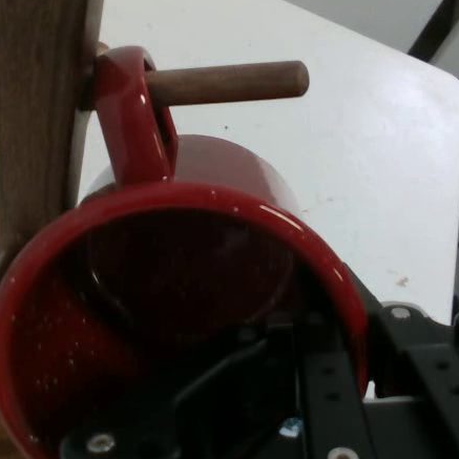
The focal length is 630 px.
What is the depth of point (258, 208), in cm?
14.2
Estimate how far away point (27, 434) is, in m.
0.156
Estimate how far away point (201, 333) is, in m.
0.222
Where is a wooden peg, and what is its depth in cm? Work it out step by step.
Location: (223, 81)
Edges: (149, 90), (308, 78)
Apparent size = sqrt((308 - 149)^2 + (90 - 78)^2) = 159 px
Real size ≈ 4.0 cm
Depth = focal length * real size / apparent size = 630 * 4.0 / 159 = 15.8 cm
